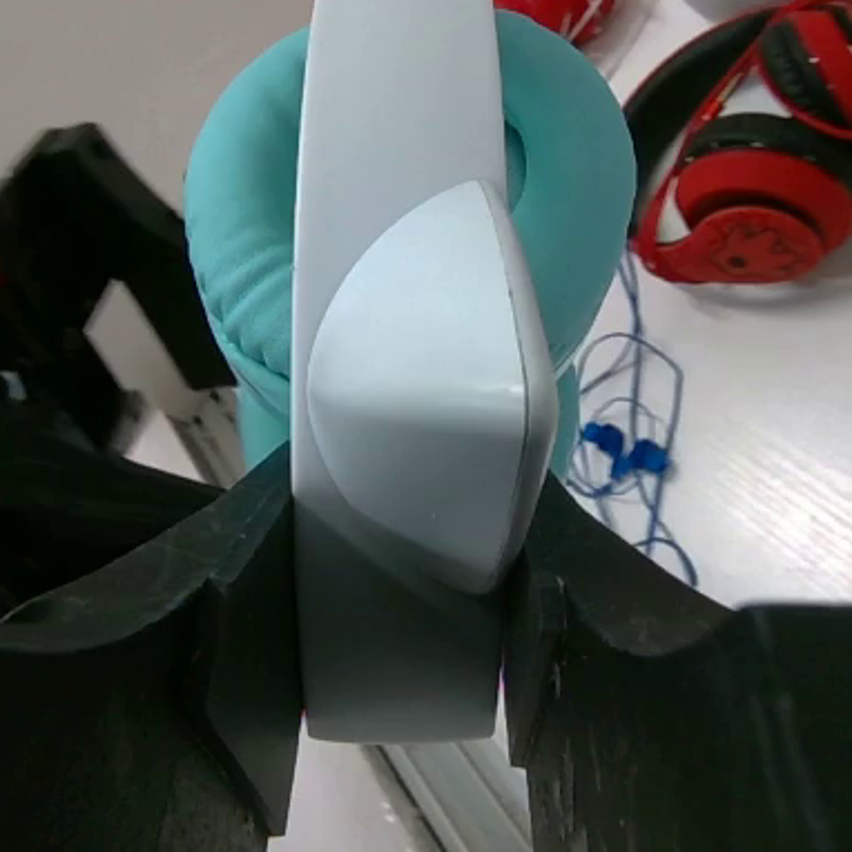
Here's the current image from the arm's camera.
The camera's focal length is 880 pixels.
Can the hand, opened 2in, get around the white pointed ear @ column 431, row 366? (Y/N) Y
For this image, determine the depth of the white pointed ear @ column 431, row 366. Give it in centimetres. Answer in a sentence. Relative to the camera, the white pointed ear @ column 431, row 366 sits at a depth of 9.7cm.
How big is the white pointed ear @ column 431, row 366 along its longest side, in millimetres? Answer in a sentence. At its longest, the white pointed ear @ column 431, row 366 measures roughly 47mm.
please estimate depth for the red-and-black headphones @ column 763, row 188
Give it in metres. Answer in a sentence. The camera is separated from the red-and-black headphones @ column 763, row 188 by 0.399m.
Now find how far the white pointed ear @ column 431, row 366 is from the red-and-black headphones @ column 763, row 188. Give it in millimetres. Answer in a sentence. The actual distance between the red-and-black headphones @ column 763, row 188 and the white pointed ear @ column 431, row 366 is close to 344mm.
